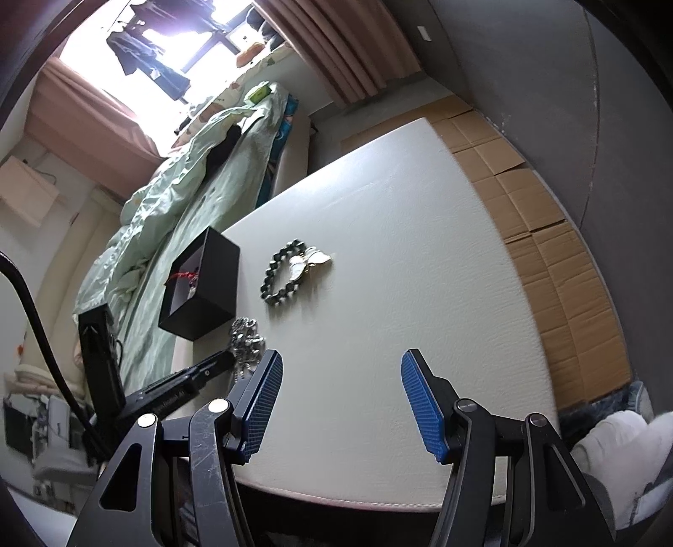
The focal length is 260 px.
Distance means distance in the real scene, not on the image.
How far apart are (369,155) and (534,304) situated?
49.5 centimetres

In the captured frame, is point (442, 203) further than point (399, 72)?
No

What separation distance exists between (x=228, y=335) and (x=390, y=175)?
250 millimetres

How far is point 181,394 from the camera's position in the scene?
0.535 feet

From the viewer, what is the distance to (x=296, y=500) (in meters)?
0.142

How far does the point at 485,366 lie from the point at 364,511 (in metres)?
0.117

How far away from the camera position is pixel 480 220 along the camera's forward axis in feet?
0.536

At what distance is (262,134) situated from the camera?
2.716ft

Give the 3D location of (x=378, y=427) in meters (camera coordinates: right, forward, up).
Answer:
(0.024, 0.145, -0.087)

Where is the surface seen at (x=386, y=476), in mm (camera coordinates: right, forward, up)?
(28, 124, -113)

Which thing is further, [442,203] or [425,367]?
[442,203]

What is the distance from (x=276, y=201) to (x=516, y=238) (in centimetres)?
58.9

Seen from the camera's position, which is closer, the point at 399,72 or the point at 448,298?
the point at 448,298

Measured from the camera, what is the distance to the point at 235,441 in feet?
0.214

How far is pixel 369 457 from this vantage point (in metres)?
0.137

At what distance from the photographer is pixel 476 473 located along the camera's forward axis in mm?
46

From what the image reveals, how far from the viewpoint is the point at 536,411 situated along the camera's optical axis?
9.5 cm

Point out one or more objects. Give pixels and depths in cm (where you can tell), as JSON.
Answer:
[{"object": "bracelet", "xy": [274, 269]}, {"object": "box", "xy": [219, 277], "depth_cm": 29.1}, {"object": "chain", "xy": [244, 337]}]
